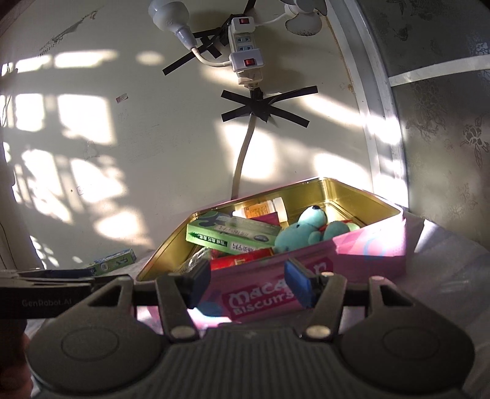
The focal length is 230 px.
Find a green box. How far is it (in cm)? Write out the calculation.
Position in the image: (222, 232)
Edge pixels: (188, 224), (274, 244)
Apparent span = √((274 - 188)² + (244 - 224)²) = 88 px
Physical span ≈ 12.4 cm
Distance = focal length · physical span / apparent span = 230 · 12.4 / 88 = 32.4 cm
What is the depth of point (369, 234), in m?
0.195
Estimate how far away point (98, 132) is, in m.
0.459
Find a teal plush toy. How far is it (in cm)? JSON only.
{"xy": [303, 233], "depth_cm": 26.6}
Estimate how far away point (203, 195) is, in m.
0.529
